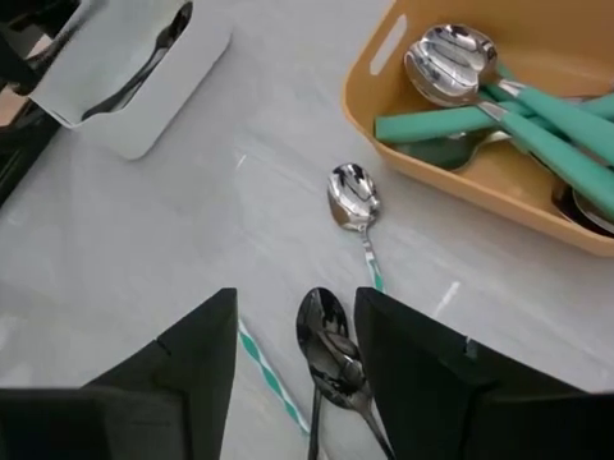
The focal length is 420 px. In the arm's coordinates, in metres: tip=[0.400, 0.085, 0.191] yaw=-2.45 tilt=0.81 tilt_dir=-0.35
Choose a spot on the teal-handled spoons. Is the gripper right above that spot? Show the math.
Teal-handled spoons: pixel (558, 150)
Spot straight below the gripper: (408, 341)
Gap right in the image ~ 0.098 m
Gap up in the image ~ 0.104 m
Image right, in the arm's axes = (cos(yaw), sin(yaw)) = (cos(-2.45), sin(-2.45)) = (-0.770, -0.638)
Image up, in the arm's axes = (-sin(yaw), cos(yaw)) = (0.638, -0.770)
Move = gap right * image right + gap up * image up = 0.098 * (-0.770, -0.638) + 0.104 * (0.638, -0.770) = (-0.009, -0.143) m
Target = tip + move = (0.400, 0.085) + (-0.009, -0.143) = (0.391, -0.058) m
Length of the move = sqrt((-0.009)**2 + (-0.143)**2) = 0.143 m
Lined up (within 0.02 m)? 0.143 >= 0.02, so no
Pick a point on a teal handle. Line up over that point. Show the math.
Teal handle: pixel (270, 371)
Spot straight below the gripper: (408, 341)
Gap right in the image ~ -0.098 m
Gap up in the image ~ -0.019 m
Image right, in the arm's axes = (cos(yaw), sin(yaw)) = (cos(-2.45), sin(-2.45)) = (-0.770, -0.638)
Image up, in the arm's axes = (-sin(yaw), cos(yaw)) = (0.638, -0.770)
Move = gap right * image right + gap up * image up = -0.098 * (-0.770, -0.638) + (-0.019) * (0.638, -0.770) = (0.063, 0.077) m
Target = tip + move = (0.400, 0.085) + (0.063, 0.077) = (0.463, 0.162) m
Length of the move = sqrt(0.063**2 + 0.077**2) = 0.099 m
Lined up already (within 0.02 m)? 0.099 >= 0.02, so no
